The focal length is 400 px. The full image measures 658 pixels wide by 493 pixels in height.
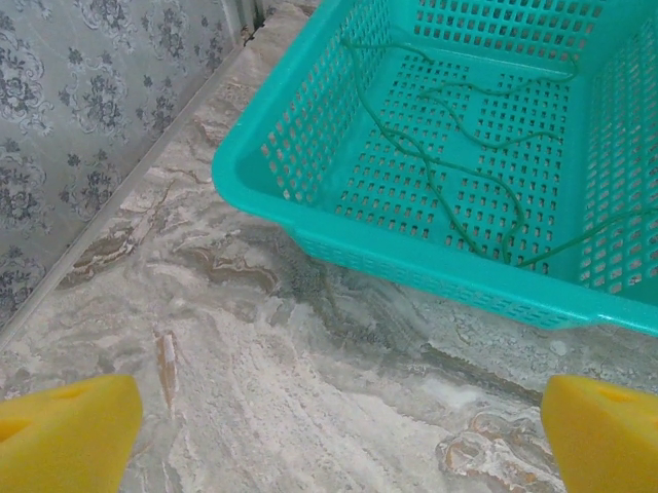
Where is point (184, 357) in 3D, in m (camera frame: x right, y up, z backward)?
(-0.101, -0.075, -0.272)

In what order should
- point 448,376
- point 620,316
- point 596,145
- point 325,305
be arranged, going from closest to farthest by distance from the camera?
point 620,316 → point 448,376 → point 325,305 → point 596,145

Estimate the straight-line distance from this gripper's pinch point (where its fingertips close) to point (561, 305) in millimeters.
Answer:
124

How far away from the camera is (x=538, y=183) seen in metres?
0.332

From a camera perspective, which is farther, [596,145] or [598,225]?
[596,145]

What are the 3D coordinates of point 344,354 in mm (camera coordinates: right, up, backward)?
(7, -72, -270)

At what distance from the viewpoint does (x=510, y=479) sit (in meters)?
0.229

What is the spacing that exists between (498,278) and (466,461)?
0.126 meters

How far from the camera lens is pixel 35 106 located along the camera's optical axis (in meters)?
0.313

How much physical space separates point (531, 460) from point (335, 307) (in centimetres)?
15.0

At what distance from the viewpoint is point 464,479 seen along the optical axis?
0.754 ft

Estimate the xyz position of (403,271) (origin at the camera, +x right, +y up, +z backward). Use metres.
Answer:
(0.043, -0.015, -0.252)

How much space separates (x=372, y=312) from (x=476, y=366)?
0.250ft

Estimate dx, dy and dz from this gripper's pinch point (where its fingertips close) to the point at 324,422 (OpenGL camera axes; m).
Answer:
(-0.007, -0.073, -0.155)

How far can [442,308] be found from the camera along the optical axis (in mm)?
284

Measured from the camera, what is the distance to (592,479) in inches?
3.02

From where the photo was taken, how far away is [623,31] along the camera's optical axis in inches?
13.93

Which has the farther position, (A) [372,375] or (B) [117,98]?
(B) [117,98]

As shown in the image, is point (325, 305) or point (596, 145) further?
point (596, 145)

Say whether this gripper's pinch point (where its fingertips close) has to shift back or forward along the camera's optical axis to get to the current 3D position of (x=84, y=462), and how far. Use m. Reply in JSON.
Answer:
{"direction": "back", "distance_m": 0.017}

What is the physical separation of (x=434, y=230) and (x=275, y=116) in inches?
5.78

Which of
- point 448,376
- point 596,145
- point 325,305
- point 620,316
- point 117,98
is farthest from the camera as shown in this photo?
point 117,98

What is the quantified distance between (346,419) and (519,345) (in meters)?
0.125

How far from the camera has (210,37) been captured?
48.6 centimetres

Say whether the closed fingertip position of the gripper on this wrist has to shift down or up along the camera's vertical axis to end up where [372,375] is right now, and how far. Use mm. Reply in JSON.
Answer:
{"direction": "down", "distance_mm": 48}

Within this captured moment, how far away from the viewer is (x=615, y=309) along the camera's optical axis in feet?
0.552

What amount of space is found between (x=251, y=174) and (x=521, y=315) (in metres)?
0.190
